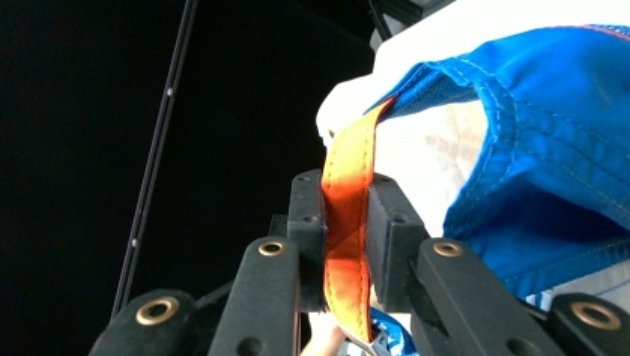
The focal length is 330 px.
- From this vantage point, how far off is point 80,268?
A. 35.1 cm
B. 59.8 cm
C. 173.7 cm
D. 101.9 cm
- D
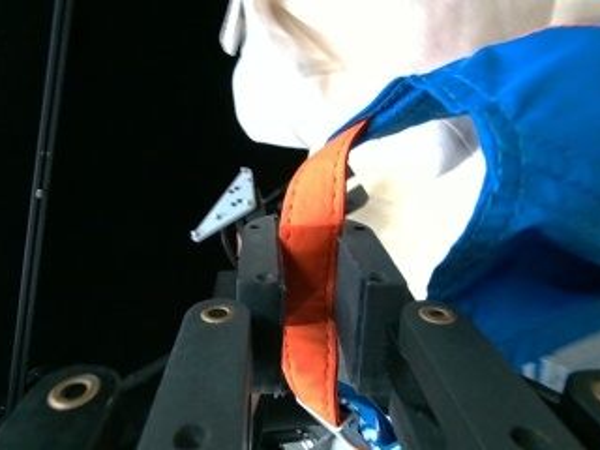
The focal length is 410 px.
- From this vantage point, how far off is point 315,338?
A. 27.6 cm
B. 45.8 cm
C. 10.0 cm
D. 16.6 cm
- C
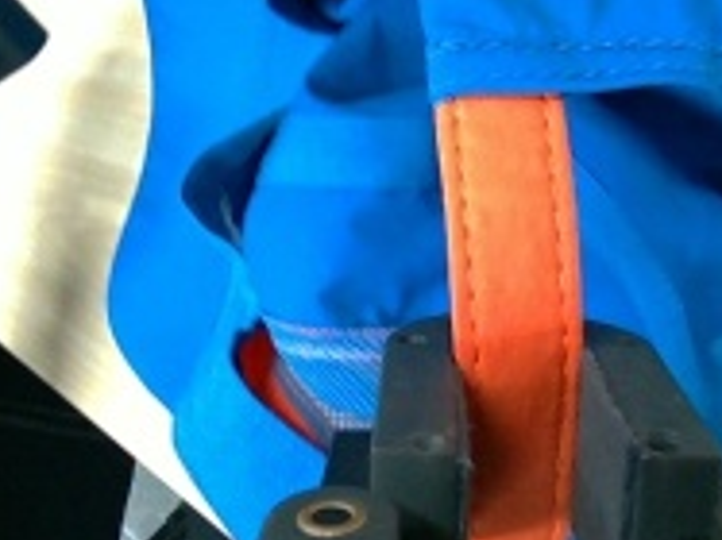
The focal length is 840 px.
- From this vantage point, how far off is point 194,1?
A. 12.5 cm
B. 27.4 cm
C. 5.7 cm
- B
